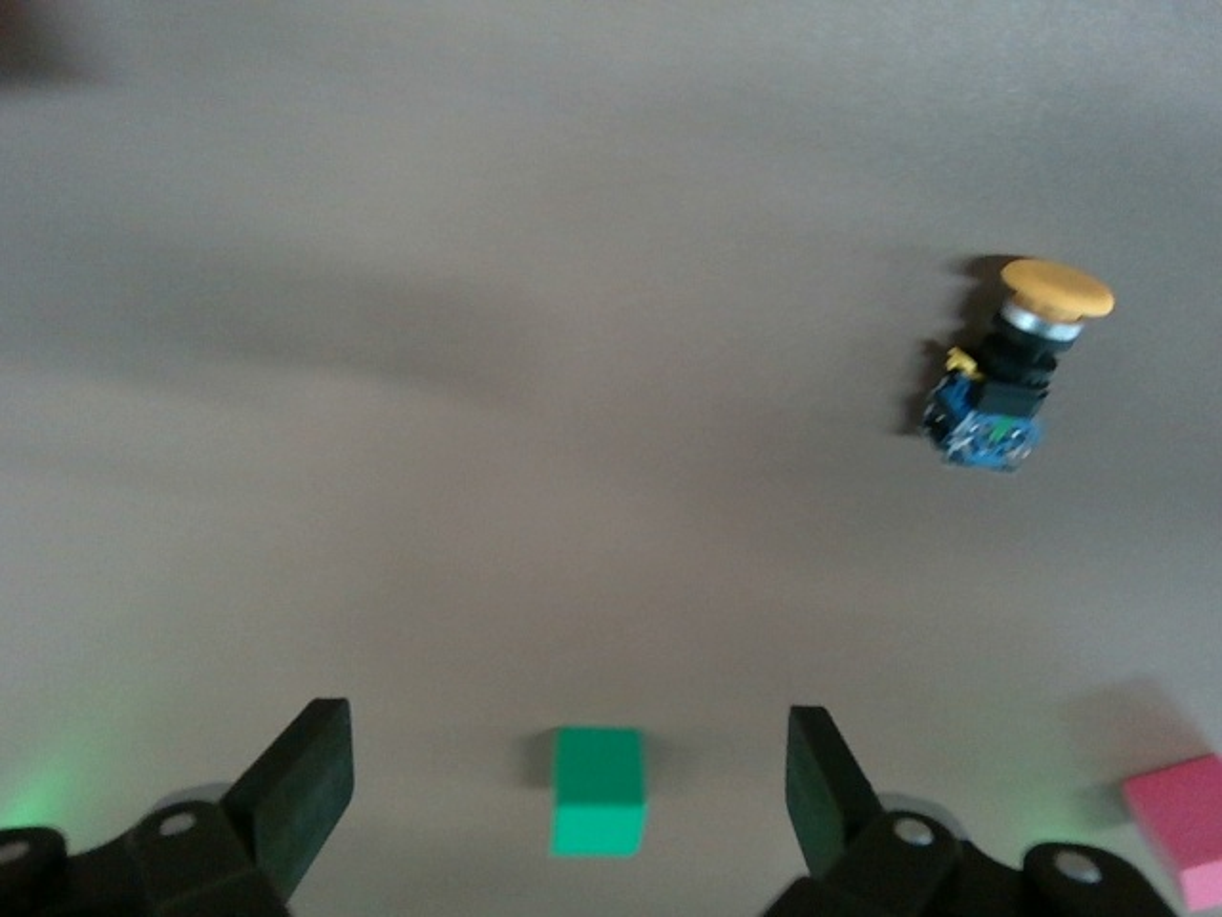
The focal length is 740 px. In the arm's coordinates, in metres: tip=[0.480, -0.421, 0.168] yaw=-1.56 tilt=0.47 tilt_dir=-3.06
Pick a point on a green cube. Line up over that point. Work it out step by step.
Green cube: at (600, 763)
Going straight down, the gripper lands at: (575, 398)
Error right in the picture ≈ 0.005 m
Error up in the picture ≈ -0.221 m
Picture right, in the arm's axes = (cos(yaw), sin(yaw)) = (cos(-1.56), sin(-1.56)) = (0.011, -1.000)
Picture up, in the arm's axes = (-sin(yaw), cos(yaw)) = (1.000, 0.011)
Move = error right × picture right + error up × picture up = 0.005 × (0.011, -1.000) + (-0.221) × (1.000, 0.011) = (-0.221, -0.007) m
New position = tip + move = (0.480, -0.421) + (-0.221, -0.007) = (0.259, -0.428) m
Distance to move = √((-0.221)² + (-0.007)²) = 0.221 m
Lined up already (within 0.02 m)? 0.221 ≥ 0.02, so no
